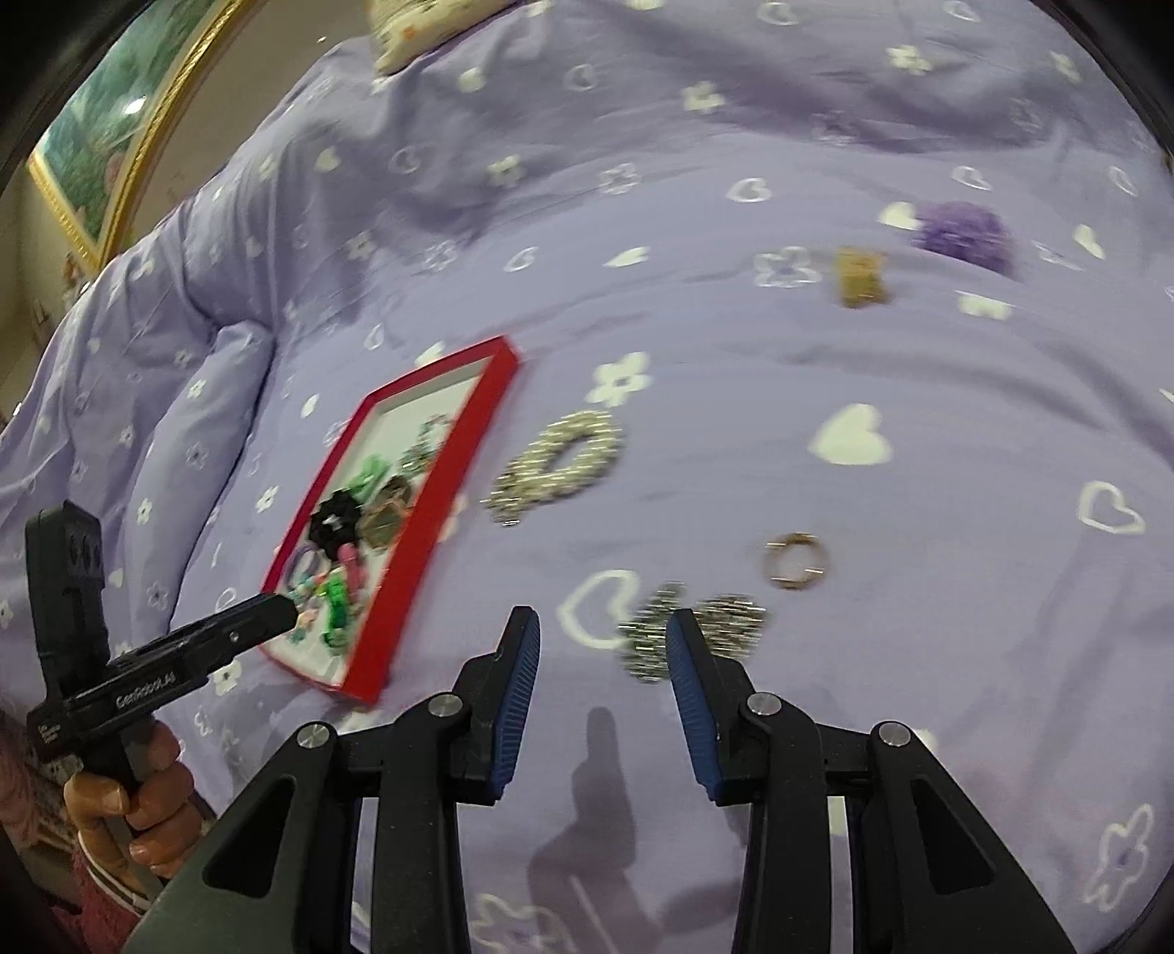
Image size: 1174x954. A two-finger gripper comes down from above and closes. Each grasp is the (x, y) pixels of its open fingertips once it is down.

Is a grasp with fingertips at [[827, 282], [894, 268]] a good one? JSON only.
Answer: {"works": true}

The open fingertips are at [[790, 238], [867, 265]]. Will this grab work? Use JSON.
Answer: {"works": false, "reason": "finger_hits_object"}

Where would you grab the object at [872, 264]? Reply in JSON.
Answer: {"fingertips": [[822, 276], [900, 275]]}

